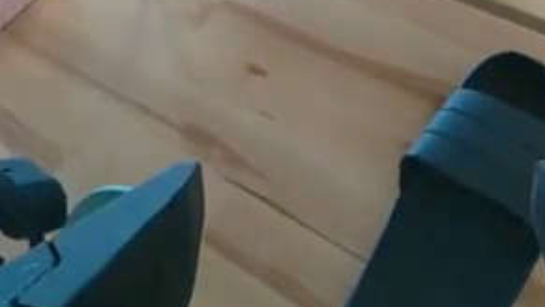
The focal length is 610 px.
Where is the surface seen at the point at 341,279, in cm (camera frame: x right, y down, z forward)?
(4.4, 7.7, 38.5)

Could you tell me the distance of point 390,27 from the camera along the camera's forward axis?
0.456m

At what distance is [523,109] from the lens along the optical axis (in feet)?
1.155

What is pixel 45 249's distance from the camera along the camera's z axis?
0.077m

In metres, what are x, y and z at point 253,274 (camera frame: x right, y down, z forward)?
(-0.011, 0.076, 0.400)

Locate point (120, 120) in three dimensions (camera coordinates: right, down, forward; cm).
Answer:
(-11.5, -2.6, 47.8)

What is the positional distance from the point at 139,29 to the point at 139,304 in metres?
0.459

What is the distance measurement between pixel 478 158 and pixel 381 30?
0.521ft

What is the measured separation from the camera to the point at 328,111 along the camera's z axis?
17.22 inches

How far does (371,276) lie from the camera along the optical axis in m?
0.348

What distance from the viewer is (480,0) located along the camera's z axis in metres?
0.283

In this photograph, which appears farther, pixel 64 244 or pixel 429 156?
pixel 429 156

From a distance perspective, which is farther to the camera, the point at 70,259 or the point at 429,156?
the point at 429,156

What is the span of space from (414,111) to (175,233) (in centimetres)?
35.0

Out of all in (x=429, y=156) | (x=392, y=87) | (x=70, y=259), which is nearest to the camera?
(x=70, y=259)

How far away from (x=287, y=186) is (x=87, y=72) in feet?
0.666

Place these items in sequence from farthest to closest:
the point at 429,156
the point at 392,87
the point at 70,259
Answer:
the point at 392,87 > the point at 429,156 > the point at 70,259

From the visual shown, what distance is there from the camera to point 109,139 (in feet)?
1.552

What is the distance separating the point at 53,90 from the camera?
507 millimetres

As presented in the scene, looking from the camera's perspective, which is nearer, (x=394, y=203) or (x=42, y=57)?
(x=394, y=203)

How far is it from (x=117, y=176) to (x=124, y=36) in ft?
0.422

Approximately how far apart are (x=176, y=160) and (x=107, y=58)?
0.120m

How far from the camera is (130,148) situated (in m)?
0.465
